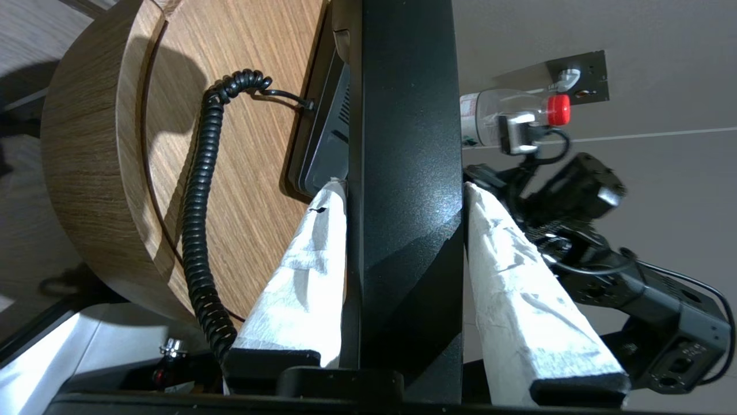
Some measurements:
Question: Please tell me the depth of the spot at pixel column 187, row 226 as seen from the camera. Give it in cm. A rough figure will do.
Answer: ~27cm

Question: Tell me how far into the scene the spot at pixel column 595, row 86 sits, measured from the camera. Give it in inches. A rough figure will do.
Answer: ~29in

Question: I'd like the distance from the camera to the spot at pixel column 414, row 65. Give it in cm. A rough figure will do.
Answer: ~12cm

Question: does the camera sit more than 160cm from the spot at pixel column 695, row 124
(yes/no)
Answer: no

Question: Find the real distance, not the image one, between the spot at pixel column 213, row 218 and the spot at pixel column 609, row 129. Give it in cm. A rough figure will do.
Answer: ~98cm

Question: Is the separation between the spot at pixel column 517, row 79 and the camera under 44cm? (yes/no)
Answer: no

